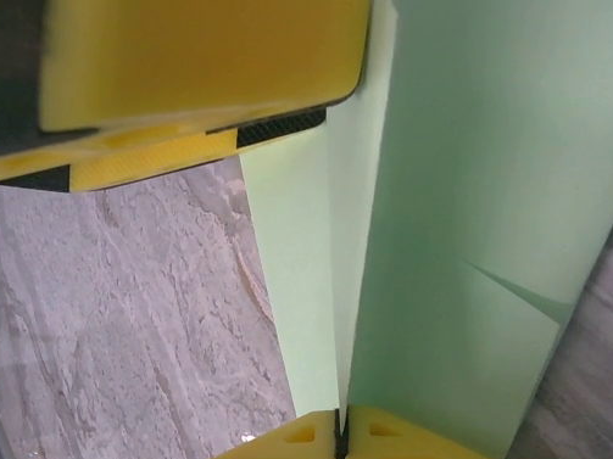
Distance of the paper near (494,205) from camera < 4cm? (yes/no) No
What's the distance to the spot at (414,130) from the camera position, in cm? 8.7
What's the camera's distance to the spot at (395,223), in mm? 91
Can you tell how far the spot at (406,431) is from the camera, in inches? 3.0
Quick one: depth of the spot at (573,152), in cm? 7.0
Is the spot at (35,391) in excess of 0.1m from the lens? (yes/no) Yes
